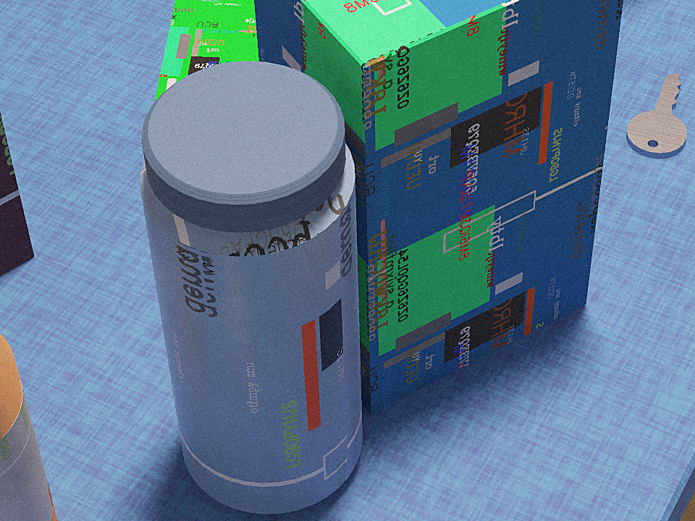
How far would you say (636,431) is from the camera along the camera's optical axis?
1.977 feet

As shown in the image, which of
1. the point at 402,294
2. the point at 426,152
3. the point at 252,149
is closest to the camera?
the point at 252,149

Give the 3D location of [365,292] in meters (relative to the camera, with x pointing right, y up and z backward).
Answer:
(0.006, -0.010, -0.563)

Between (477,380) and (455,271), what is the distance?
0.183 ft

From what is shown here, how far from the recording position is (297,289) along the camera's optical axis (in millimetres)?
497

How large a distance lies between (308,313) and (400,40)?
8.2cm

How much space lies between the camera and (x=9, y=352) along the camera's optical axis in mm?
515

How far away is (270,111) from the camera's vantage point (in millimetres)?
490

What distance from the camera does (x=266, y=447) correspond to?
1.801 feet

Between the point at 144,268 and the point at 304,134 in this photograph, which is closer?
the point at 304,134

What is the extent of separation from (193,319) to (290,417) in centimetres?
5.0

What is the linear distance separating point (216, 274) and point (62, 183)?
213mm

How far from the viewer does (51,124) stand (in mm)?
707

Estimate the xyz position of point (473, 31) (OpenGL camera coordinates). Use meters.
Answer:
(0.036, 0.065, -0.503)

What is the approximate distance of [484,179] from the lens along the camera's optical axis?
554 mm

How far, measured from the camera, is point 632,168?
0.68 metres

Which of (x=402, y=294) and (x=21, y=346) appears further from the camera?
(x=21, y=346)
